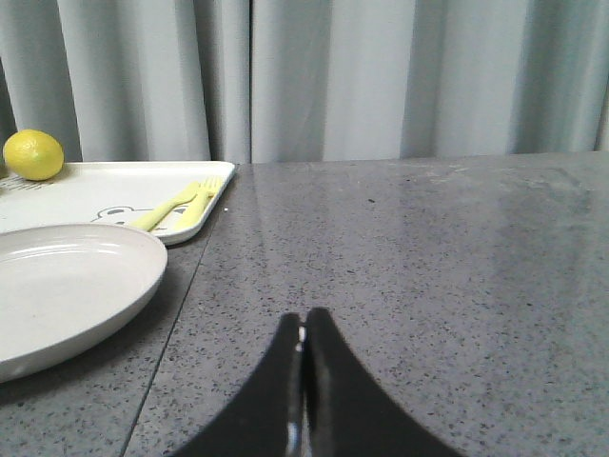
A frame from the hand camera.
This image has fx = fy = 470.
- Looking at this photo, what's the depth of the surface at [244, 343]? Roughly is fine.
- 0.29m.
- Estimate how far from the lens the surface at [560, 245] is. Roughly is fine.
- 0.41m.
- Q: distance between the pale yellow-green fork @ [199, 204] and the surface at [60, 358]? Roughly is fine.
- 0.26m.
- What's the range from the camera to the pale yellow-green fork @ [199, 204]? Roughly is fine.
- 0.50m.
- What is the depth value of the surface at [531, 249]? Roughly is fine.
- 0.40m.
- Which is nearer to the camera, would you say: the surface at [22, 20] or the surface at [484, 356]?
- The surface at [484, 356].
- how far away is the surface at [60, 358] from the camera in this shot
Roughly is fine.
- 0.25m.
